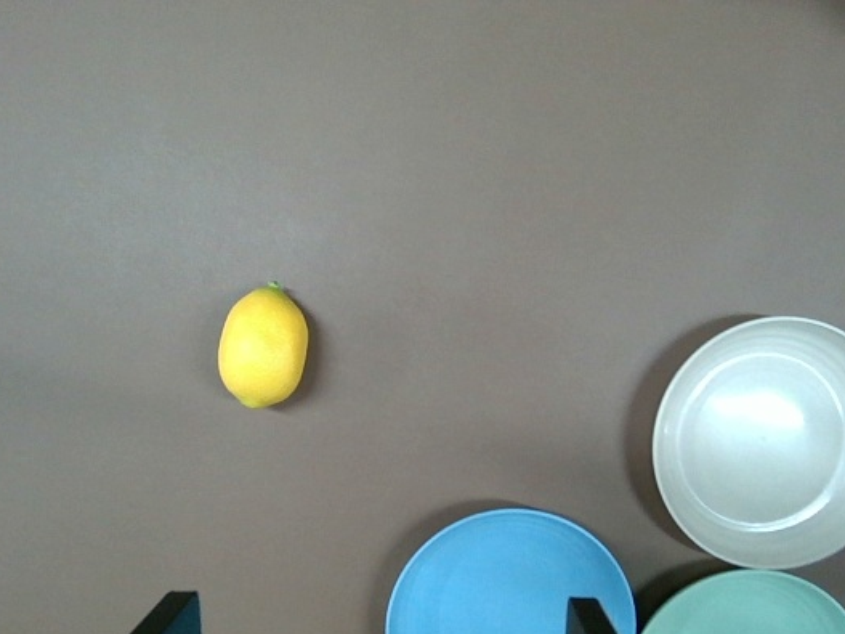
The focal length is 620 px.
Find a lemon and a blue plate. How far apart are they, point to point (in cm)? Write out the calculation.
Lemon: pixel (263, 344), depth: about 43.4 cm
Blue plate: pixel (477, 613), depth: about 50.6 cm
Gap in the image plane: about 26.4 cm
Depth gap = 50.6 - 43.4 = 7.2 cm
Straight-line distance = sqrt(gap in the image plane^2 + depth gap^2) = sqrt(26.4^2 + 7.2^2) = 27.4 cm
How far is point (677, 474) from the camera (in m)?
0.49
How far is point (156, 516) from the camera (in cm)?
50.2
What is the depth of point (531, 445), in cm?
50.1
